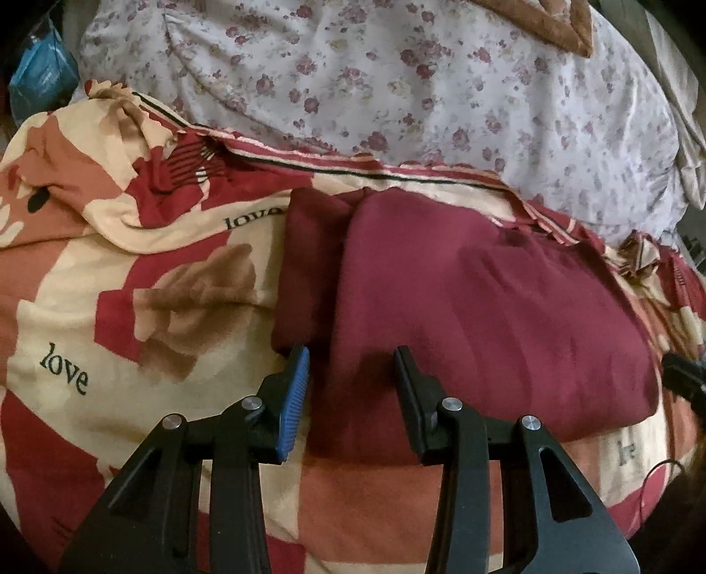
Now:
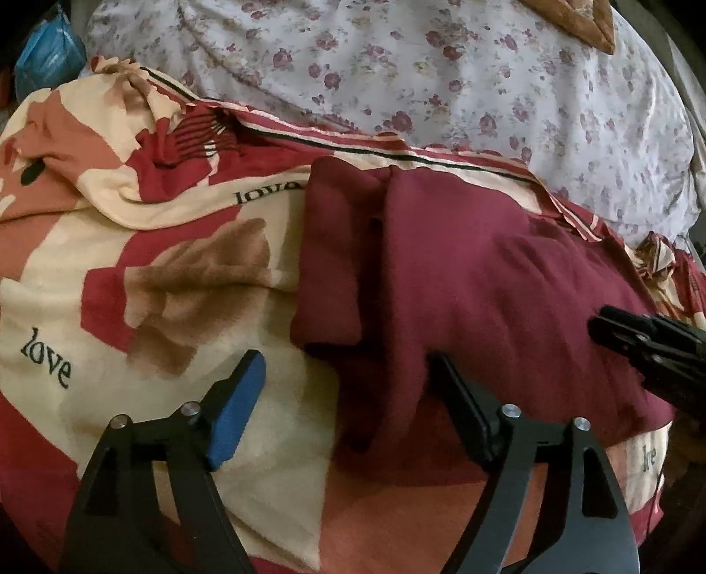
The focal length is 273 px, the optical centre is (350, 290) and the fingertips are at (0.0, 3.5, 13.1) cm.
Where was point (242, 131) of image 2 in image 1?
[230, 157]
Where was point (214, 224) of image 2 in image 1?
[207, 249]
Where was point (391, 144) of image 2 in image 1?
[367, 164]
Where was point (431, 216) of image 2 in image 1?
[392, 239]
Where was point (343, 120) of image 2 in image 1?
[322, 143]
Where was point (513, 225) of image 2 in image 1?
[479, 237]
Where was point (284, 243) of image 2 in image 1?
[268, 266]
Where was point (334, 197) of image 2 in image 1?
[309, 223]
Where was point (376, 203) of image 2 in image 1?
[343, 228]
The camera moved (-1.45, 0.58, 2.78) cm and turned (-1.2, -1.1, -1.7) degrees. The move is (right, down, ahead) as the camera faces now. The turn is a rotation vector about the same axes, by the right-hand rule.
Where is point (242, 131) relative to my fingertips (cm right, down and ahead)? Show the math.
Same point in image 1: (230, 157)
Lens distortion: too large to triangulate
Depth by eye ~ 24.5 cm
Right of the camera ~ -11.8 cm
Down from the camera ~ -17.4 cm
Offset = (right, down, depth) - fingertips = (-11.8, -17.4, 24.5) - (0.0, 3.5, 13.1) = (-11.8, -20.9, 11.4) cm
Is that point where the fingertips would close? no
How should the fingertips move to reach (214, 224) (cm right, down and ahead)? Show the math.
Same point in image 1: (207, 249)
Lens distortion: too large to triangulate
Depth by eye ~ 17.9 cm
Right of the camera ~ -10.0 cm
Down from the camera ~ -4.8 cm
Offset = (right, down, depth) - fingertips = (-10.0, -4.8, 17.9) - (0.0, 3.5, 13.1) = (-10.0, -8.3, 4.8) cm
Is that point where the fingertips would close? no
